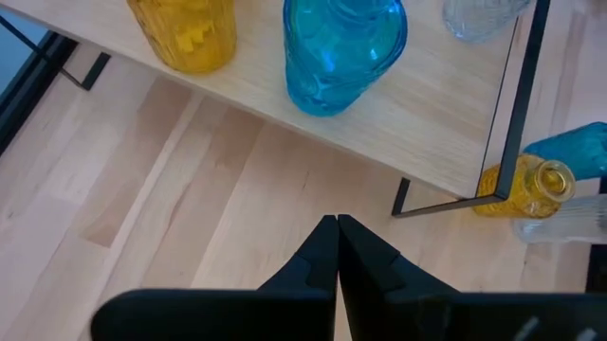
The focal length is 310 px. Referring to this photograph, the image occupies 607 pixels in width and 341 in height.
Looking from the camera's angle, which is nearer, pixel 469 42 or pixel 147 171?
pixel 469 42

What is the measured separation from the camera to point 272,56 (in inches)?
9.48

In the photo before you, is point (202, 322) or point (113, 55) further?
point (113, 55)

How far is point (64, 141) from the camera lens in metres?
0.341

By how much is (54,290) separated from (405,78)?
39.7 cm

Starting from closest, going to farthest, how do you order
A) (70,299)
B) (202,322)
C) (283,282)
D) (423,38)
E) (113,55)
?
1. (202,322)
2. (283,282)
3. (113,55)
4. (423,38)
5. (70,299)

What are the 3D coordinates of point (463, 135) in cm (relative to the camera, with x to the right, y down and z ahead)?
(12.8, -3.1, 24.9)

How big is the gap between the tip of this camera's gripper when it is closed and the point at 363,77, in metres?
0.091

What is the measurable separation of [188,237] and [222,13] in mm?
240

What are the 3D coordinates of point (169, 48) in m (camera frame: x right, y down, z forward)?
(-0.090, -0.082, 0.200)

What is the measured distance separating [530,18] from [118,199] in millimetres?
441

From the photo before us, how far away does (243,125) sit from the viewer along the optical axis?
0.375 m

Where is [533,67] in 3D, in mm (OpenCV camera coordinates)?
(173, -81, 231)

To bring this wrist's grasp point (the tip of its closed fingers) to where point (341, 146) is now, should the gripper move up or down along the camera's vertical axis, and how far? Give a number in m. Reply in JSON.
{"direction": "up", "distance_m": 0.040}

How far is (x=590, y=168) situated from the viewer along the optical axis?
0.349 m

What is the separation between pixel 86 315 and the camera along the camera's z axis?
30.9 centimetres

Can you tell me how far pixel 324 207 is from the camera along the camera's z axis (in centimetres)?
36.9

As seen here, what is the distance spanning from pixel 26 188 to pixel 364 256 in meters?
0.403

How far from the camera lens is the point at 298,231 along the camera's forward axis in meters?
0.358

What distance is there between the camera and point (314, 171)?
377 millimetres

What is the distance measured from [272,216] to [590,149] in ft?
1.213

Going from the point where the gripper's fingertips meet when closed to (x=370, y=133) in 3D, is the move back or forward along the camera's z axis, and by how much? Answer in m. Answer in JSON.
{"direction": "forward", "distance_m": 0.129}

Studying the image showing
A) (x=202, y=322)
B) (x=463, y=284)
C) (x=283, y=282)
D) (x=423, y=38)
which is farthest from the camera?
(x=463, y=284)

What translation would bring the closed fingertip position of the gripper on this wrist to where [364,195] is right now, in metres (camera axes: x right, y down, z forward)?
(0.062, 0.007, 0.270)

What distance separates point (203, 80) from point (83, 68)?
0.236m

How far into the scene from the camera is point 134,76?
36.8 centimetres

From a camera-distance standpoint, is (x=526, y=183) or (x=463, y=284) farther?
(x=463, y=284)
